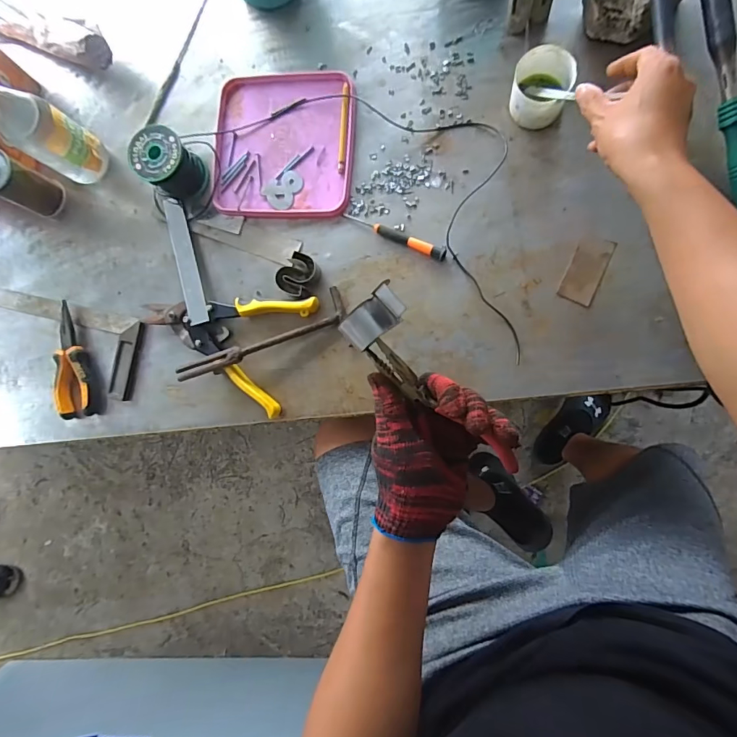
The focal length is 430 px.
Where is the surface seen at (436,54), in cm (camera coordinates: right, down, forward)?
(8.8, -40.0, 55.2)

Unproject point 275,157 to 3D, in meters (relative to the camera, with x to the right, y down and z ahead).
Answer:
(-0.122, -0.280, 0.579)

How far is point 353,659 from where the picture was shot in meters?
0.358

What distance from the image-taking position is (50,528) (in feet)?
4.796

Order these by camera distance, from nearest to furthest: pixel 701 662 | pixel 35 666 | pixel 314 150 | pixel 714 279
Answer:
pixel 714 279 → pixel 701 662 → pixel 314 150 → pixel 35 666

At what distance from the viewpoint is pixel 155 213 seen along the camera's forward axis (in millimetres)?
606

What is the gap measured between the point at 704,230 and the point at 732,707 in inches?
17.35

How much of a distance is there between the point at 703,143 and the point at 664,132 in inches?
8.21

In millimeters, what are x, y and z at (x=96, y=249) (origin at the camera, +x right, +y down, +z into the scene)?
(-382, -168, 622)

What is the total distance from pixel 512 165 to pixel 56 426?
712mm

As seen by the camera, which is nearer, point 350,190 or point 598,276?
point 598,276

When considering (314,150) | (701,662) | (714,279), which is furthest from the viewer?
(314,150)

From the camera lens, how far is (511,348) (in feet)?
1.698

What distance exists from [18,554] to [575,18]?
1.992m

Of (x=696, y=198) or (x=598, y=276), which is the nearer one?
(x=696, y=198)

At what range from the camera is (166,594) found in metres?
1.389

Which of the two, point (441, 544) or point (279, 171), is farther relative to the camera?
point (279, 171)

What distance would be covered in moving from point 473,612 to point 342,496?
200 millimetres

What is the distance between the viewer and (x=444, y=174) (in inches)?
21.36

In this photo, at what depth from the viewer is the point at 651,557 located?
533 mm

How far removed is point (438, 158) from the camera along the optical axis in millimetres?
545

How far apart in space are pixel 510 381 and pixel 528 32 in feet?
1.429

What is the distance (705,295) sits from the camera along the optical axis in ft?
1.046
